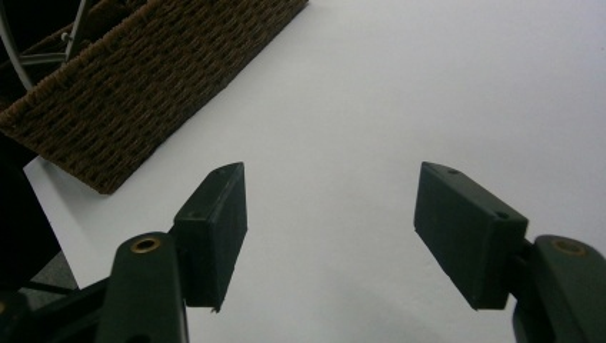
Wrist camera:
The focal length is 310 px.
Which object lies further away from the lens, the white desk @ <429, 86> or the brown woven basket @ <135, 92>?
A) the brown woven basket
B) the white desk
A) the brown woven basket
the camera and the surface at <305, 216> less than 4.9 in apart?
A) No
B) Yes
A) No
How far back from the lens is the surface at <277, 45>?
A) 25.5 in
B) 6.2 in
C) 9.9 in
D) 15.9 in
D) 15.9 in
